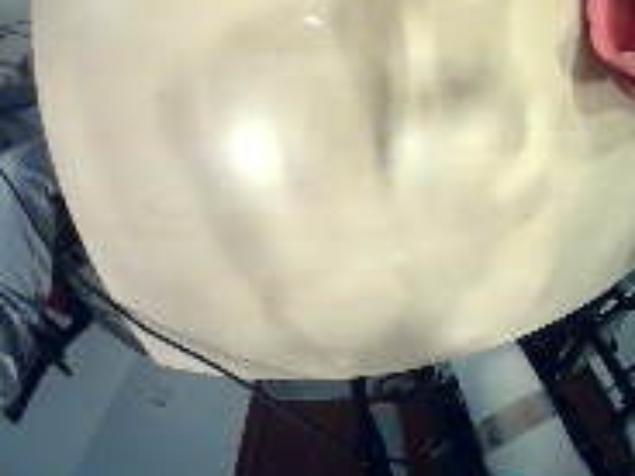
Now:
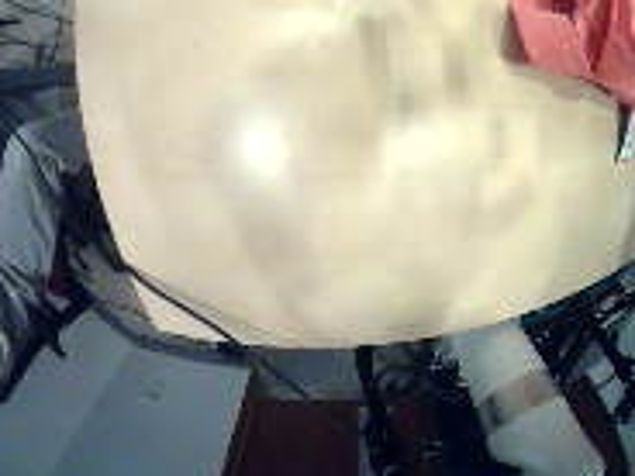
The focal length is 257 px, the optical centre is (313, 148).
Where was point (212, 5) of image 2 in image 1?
[189, 12]
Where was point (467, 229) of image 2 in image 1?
[470, 249]
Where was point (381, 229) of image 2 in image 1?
[379, 252]
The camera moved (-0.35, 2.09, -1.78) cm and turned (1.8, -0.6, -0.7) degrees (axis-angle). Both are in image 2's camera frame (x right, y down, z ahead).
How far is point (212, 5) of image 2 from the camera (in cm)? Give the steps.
Same point in image 1: (189, 12)
Lens distortion: too large to triangulate
Estimated depth ≈ 16.8 cm
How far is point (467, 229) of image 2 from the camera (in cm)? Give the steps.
Same point in image 1: (470, 249)
Lens distortion: too large to triangulate
Estimated depth ≈ 19.8 cm
